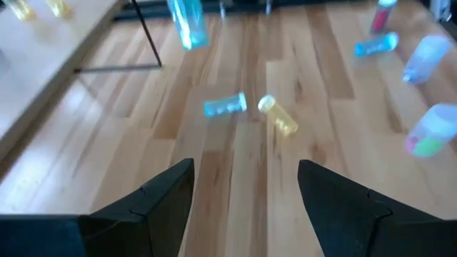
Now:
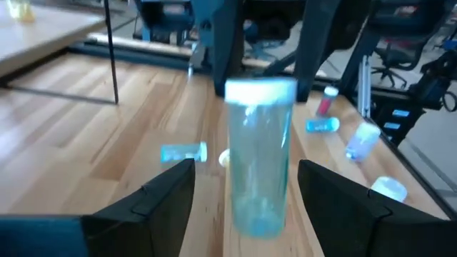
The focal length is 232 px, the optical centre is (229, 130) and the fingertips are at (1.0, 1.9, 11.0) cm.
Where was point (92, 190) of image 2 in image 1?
[157, 149]
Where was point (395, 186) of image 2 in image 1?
[453, 115]
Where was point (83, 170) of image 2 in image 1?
[147, 135]
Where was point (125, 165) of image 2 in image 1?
[178, 124]
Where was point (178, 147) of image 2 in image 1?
[219, 100]
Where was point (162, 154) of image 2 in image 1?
[206, 110]
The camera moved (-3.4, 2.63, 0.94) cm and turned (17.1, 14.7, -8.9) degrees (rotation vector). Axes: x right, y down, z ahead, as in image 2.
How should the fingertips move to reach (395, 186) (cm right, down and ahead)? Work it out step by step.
Match in image 1: (453, 115)
Lens distortion: small
Corrected for the turn = (453, 115) rotated by (-17.1, -14.7, 8.9) degrees = (360, 208)
Shift in x = 360 − 395 = -35 px
Pixels from centre = 360 − 229 = 131 px
Depth = (focal length × move right − pixels from centre × move ahead) ÷ shift = (232 × (-3.4) − 131 × 0.94) ÷ (-35) = (-788.8 − 123.14) ÷ (-35) = -911.94 ÷ (-35) = 26.1 cm
Right of the camera ≈ 18.9 cm
Down from the camera ≈ 6.4 cm
Offset = (right, down, depth) − fingertips = (18.9, 6.4, 26.1) − (1.0, 1.9, 11.0) = (17.9, 4.5, 15.1) cm
Would the fingertips close on that exact spot? no
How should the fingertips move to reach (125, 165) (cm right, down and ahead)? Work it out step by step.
Match in image 1: (178, 124)
Lens distortion: small
Corrected for the turn = (178, 124) rotated by (-17.1, -14.7, 8.9) degrees = (103, 184)
Shift in x = 103 − 125 = -22 px
Pixels from centre = 103 − 229 = -126 px
Depth = (focal length × move right − pixels from centre × move ahead) ÷ shift = (232 × (-3.4) − (-126) × 0.94) ÷ (-22) = (-788.8 − (-118.44)) ÷ (-22) = -670.36 ÷ (-22) = 30.5 cm
Right of the camera = (x − centre x) × depth ÷ focal length = (125 − 229) × 30.5 ÷ 232 = -13.7 cm
Down from the camera = (y − centre y) × depth ÷ focal length = (165 − 130) × 30.5 ÷ 232 = 4.6 cm
Offset = (right, down, depth) − fingertips = (-13.7, 4.6, 30.5) − (1.0, 1.9, 11.0) = (-14.7, 2.7, 19.5) cm
Would the fingertips close on that exact spot? no
